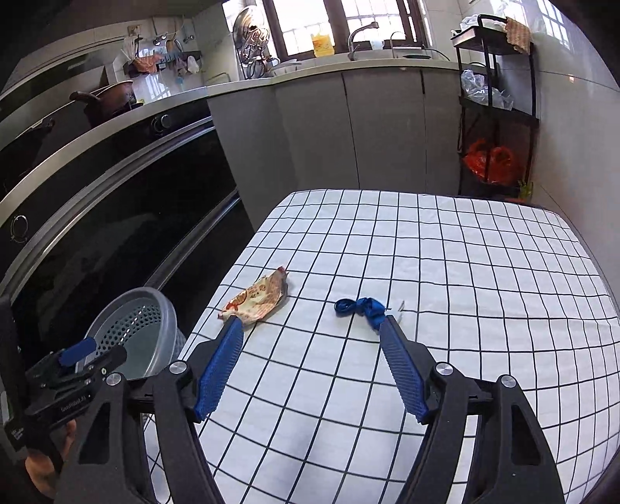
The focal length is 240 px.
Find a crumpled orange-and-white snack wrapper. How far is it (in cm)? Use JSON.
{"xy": [258, 297], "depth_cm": 31.5}
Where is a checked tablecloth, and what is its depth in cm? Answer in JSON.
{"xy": [446, 271], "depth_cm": 29.1}
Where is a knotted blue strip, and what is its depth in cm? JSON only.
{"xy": [364, 308], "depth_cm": 26.4}
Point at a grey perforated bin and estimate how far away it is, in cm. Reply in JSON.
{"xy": [155, 310], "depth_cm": 39.2}
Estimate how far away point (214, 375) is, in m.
0.077
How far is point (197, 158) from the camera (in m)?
0.630
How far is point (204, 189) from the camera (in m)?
0.684
